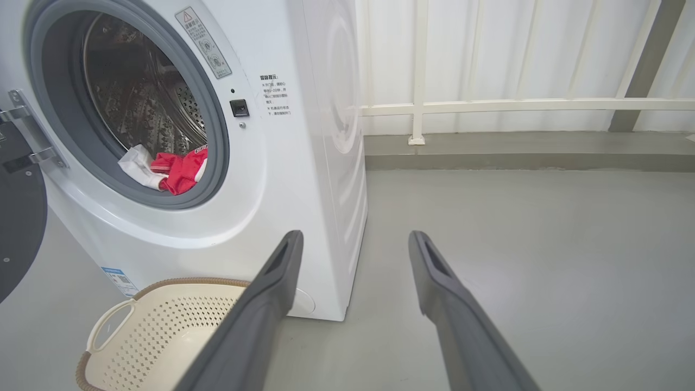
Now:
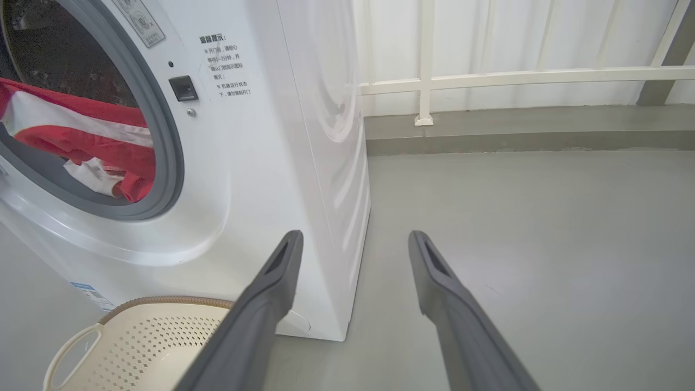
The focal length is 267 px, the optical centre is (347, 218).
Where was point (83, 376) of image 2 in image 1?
[117, 343]
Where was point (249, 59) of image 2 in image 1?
[292, 91]
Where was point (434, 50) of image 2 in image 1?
[426, 79]
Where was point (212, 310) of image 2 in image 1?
[231, 289]
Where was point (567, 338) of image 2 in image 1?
[532, 321]
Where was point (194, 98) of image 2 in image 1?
[246, 115]
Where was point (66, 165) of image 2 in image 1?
[120, 162]
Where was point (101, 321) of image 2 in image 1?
[134, 297]
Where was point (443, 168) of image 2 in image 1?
[433, 182]
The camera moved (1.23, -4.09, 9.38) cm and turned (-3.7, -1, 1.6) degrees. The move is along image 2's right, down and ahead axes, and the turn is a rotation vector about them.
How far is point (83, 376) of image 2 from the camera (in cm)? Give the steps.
Same point in image 1: (117, 343)
Lens distortion: too large to triangulate
Depth ≈ 40.0 cm
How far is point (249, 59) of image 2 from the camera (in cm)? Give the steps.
Same point in image 1: (292, 91)
Lens distortion: small
Corrected for the turn = (292, 91) rotated by (3.7, 1, -1.6) degrees = (291, 71)
Disparity in x = 291 - 249 = 42 px
Pixels from centre = 291 - 347 = -56 px
Depth = (focal length · move right - pixels from centre · move ahead) / disparity = (267 · 1.23 - (-56) · 9.38) / 42 = (328.41 - (-525.28)) / 42 = 853.69 / 42 = 20.3 cm
